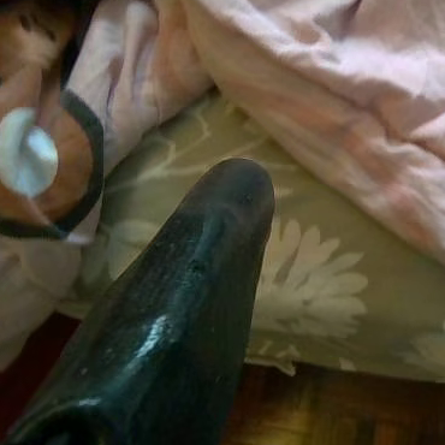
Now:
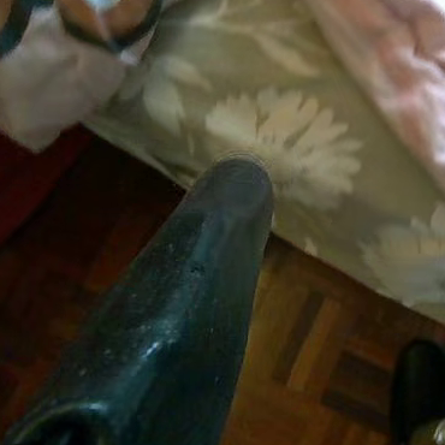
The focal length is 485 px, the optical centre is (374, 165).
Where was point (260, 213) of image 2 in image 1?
on the gripper
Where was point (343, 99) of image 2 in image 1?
[326, 211]
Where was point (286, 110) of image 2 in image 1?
hidden
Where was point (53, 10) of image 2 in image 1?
out of view
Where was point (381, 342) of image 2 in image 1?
out of view
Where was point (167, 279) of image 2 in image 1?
on the gripper
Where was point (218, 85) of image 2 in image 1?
hidden
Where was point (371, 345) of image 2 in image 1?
out of view
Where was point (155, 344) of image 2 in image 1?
on the gripper
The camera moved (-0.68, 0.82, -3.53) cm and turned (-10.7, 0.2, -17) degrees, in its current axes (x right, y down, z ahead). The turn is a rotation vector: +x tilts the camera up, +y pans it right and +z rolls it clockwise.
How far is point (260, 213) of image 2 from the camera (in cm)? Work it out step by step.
Same point in image 1: it moves with the camera, so can't triangulate
Depth by eye ≈ 8.8 cm
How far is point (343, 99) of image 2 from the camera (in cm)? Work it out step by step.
Same point in image 1: (326, 211)
Lens distortion: small
Corrected for the turn = (326, 211) rotated by (10.7, -0.2, 17) degrees = (326, 105)
Disparity in x = 326 − 343 = -17 px
Pixels from centre = 326 − 374 = -48 px
Depth = (focal length × move right − pixels from centre × move ahead) ÷ disparity = (485 × (-0.68) − (-48) × (-3.53)) ÷ (-17) = (-329.8 − 169.44) ÷ (-17) = -499.24 ÷ (-17) = 29.4 cm
